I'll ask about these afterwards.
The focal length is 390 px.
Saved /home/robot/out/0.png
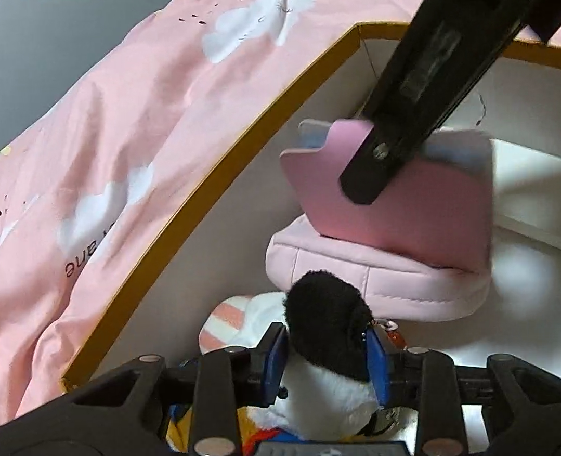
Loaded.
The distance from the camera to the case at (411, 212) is 14.4 centimetres.
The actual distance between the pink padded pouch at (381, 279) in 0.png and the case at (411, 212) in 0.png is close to 3.4 centimetres.
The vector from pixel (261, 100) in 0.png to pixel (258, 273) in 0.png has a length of 20.4 centimetres.
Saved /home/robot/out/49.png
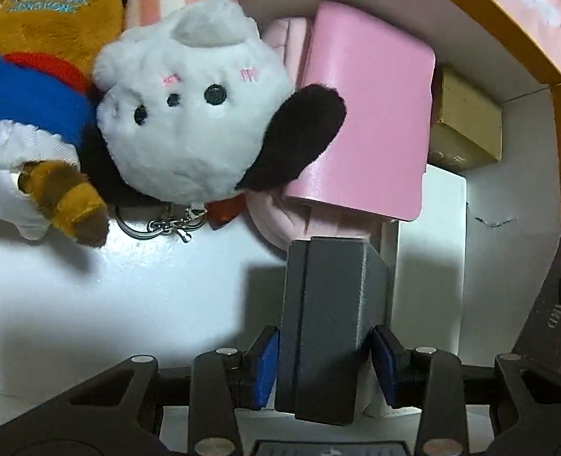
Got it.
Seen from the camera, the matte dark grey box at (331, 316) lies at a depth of 13.1 centimetres.
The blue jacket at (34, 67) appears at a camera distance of 10.8 centimetres.
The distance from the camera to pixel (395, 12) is 16.5 centimetres.
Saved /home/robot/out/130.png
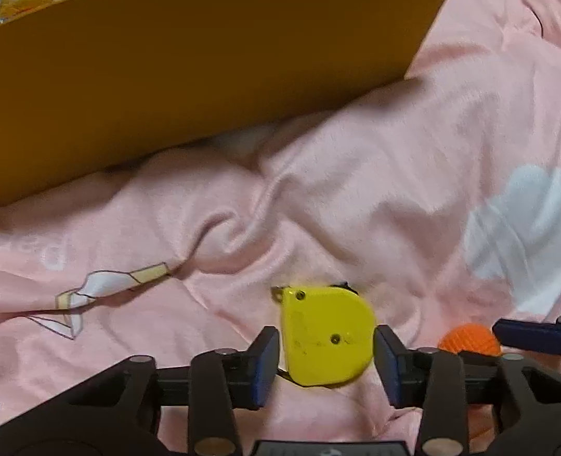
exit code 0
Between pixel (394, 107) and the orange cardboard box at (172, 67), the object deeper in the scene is pixel (394, 107).
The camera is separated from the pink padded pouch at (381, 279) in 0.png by 16.1 centimetres.
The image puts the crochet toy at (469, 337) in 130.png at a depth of 21.6 centimetres.
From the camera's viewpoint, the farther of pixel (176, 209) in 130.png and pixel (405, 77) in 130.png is pixel (405, 77) in 130.png.
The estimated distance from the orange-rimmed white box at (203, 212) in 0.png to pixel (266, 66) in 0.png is 29.5 centimetres.
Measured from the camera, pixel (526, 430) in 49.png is 5.4 centimetres away.
